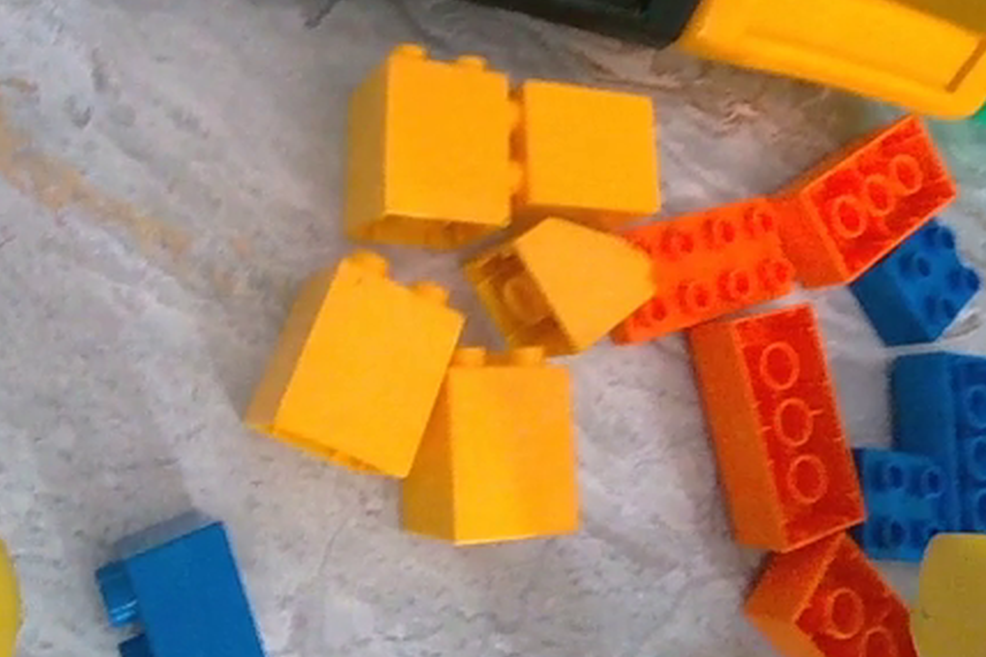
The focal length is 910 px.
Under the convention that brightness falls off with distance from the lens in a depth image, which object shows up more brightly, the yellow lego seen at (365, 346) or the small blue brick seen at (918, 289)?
the yellow lego
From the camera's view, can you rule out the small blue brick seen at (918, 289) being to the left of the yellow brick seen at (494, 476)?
yes
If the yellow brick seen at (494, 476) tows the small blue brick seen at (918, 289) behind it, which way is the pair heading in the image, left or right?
left
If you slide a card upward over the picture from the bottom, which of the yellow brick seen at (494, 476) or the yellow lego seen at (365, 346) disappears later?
the yellow lego
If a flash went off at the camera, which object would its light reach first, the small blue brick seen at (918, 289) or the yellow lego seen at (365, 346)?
the yellow lego
